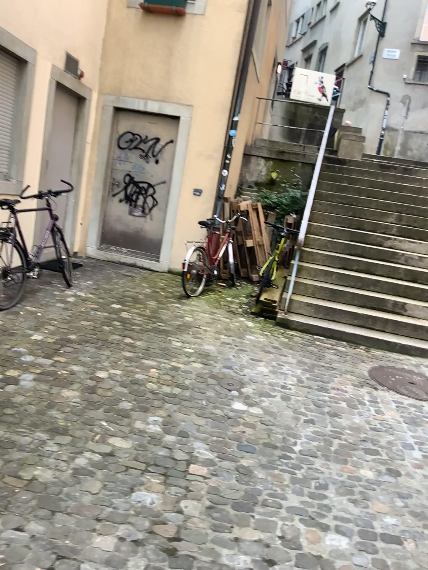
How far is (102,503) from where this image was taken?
213 cm

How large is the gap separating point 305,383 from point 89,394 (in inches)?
66.8

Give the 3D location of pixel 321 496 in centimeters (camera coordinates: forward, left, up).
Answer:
(239, -54, -110)

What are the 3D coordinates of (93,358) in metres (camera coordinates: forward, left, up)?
(3.58, 0.90, -0.60)

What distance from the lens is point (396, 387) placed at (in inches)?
156

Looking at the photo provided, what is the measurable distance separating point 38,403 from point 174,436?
0.86 metres

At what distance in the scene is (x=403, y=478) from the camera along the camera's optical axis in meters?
2.65

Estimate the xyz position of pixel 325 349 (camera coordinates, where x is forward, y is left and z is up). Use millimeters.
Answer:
(4664, -1104, -698)

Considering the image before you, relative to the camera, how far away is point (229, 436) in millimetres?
2822

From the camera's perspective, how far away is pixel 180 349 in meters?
4.03

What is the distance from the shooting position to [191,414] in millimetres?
3014

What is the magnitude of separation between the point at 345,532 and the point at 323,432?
89 centimetres

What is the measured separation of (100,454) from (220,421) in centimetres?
82

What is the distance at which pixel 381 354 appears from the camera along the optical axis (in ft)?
15.6

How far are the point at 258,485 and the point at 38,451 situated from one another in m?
1.14

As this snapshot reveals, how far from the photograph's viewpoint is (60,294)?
4.91 metres

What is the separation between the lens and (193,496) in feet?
7.40

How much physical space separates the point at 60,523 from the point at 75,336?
6.84ft
